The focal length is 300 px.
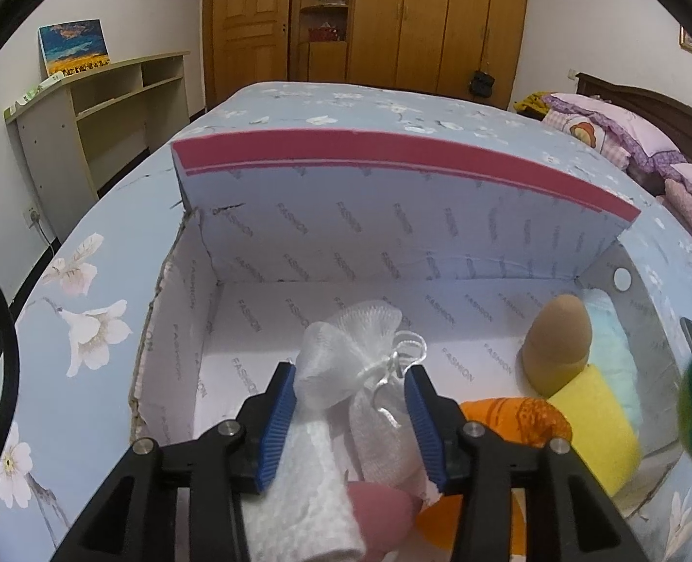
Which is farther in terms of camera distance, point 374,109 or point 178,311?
point 374,109

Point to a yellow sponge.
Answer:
[599, 425]

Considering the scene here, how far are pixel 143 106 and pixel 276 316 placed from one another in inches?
82.94

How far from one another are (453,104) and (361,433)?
1190mm

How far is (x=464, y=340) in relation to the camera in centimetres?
15.3

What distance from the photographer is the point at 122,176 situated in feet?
4.51

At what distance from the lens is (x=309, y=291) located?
0.543 feet

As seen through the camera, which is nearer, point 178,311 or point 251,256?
point 178,311

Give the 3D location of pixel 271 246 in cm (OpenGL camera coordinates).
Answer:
(-3.8, 1.8, -14.7)

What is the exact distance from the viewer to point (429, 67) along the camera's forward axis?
6.753 ft

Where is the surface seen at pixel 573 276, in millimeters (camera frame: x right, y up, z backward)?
(185, 6, -190)

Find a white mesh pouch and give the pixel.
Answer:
(356,352)

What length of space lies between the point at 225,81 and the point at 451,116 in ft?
9.33

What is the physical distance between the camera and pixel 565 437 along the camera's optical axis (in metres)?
0.08

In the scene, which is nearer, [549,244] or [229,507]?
[229,507]

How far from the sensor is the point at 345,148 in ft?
0.36

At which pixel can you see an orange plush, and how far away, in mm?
[521,415], 88 mm

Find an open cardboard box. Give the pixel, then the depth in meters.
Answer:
(312, 235), 0.145 meters

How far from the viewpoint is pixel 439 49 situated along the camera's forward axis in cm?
193.0

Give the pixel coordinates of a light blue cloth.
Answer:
(609,347)

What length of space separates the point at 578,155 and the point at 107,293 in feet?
3.69

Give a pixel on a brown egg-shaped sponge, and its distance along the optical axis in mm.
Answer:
[560,337], 117 mm

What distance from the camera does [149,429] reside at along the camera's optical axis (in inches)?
2.87
